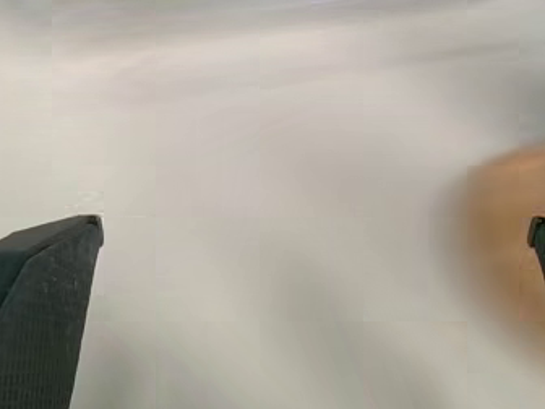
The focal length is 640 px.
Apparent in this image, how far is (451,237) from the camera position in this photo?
23.3 centimetres

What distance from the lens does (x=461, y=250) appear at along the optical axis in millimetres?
219

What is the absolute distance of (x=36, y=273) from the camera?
0.08 metres

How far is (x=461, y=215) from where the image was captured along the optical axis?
0.23 m
